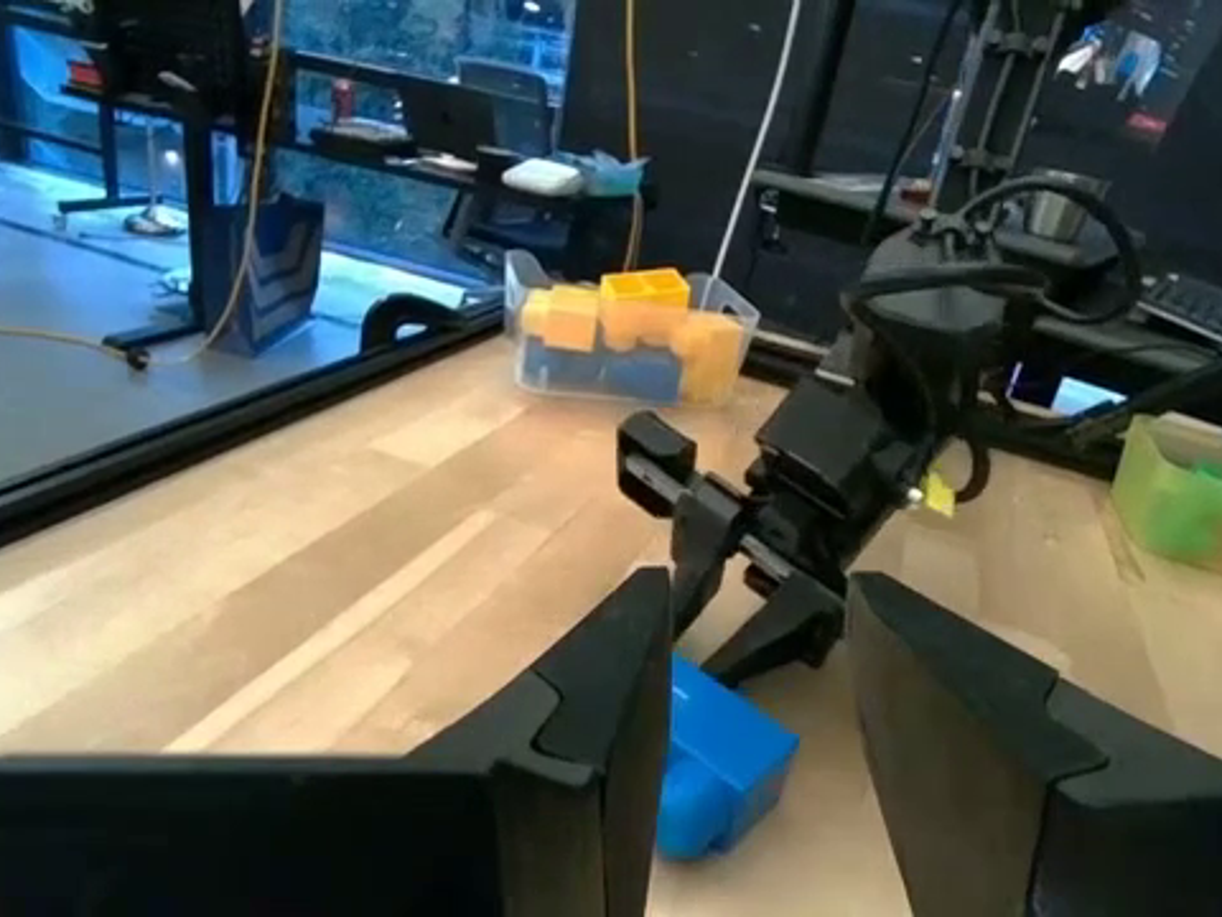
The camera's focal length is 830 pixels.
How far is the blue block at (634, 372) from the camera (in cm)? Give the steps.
Physical size ≈ 6.1 cm
Edges: (607, 369), (681, 378)
Apparent size = √((681 − 607)² + (378 − 369)²) = 75 px
Distance = focal length × physical size ÷ apparent size = 830 × 6.1 ÷ 75 = 67.5 cm
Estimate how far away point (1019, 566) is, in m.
0.53
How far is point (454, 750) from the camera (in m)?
0.06
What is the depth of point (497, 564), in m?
0.43
